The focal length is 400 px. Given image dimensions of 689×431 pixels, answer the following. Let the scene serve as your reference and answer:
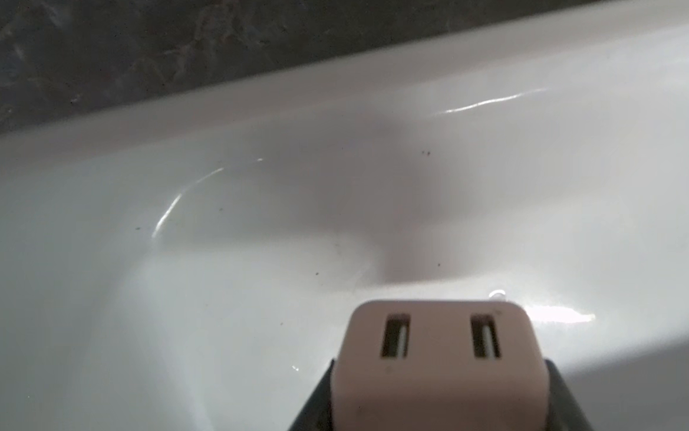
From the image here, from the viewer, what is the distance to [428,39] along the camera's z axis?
10.7 centimetres

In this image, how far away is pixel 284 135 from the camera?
121mm

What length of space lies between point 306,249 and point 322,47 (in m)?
0.058

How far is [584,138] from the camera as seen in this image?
4.28 inches

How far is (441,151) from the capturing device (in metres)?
0.116

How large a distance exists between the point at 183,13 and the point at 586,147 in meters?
0.122

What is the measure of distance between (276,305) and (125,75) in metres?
0.076

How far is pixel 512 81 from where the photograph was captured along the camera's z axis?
10.6cm

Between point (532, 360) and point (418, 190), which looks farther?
point (418, 190)

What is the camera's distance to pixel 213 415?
0.511 ft

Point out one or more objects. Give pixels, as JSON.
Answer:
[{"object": "pinkish-tan plug", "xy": [437, 400]}]

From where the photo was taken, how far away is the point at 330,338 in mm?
142

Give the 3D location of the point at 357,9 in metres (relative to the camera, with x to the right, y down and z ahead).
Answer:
(0.004, -0.054, 0.107)

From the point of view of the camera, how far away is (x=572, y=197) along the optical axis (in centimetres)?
11.6

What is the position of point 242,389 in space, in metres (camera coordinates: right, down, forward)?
(-0.031, 0.053, 0.152)

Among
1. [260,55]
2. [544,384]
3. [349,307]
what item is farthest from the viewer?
[349,307]

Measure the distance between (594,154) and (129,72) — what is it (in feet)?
0.451

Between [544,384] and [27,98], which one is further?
[27,98]
